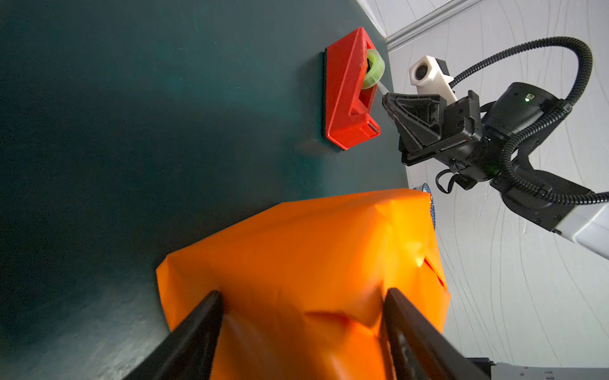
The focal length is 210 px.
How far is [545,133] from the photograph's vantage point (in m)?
0.255

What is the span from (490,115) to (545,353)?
58.0 cm

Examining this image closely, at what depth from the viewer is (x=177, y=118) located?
0.161m

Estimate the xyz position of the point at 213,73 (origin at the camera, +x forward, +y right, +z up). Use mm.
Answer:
(189, -76, 91)

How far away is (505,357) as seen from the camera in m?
0.524

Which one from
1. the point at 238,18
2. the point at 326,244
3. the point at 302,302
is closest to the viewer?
the point at 302,302

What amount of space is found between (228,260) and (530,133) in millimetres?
357

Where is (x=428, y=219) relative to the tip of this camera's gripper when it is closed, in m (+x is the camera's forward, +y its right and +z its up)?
(0.040, 0.082, 0.030)

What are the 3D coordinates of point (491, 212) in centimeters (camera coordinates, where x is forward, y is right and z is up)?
(53.1, 48.0, -6.8)

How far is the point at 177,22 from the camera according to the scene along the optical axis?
0.171 metres

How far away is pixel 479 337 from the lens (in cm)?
55.0

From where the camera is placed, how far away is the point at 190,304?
11.1 cm

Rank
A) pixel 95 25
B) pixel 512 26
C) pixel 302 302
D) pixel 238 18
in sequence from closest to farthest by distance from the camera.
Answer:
pixel 302 302 → pixel 95 25 → pixel 238 18 → pixel 512 26

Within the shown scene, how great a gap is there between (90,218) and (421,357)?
165mm

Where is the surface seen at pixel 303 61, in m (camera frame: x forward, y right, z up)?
(0.298, 0.005, 0.159)

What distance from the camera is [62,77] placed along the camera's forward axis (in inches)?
4.62

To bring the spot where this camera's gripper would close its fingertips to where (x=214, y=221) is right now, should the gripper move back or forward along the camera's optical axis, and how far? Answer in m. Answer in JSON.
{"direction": "forward", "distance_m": 0.077}

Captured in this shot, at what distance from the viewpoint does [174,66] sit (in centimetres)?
16.4

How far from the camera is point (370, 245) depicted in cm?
9.3

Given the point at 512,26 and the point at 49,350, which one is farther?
the point at 512,26

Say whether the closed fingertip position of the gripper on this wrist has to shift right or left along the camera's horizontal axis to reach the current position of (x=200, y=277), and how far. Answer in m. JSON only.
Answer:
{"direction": "left", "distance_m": 0.046}

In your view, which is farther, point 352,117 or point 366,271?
point 352,117

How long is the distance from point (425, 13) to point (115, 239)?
804 mm

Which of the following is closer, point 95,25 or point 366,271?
point 366,271

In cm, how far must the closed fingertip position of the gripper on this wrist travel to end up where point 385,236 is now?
4.9

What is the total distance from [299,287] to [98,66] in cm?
16.8
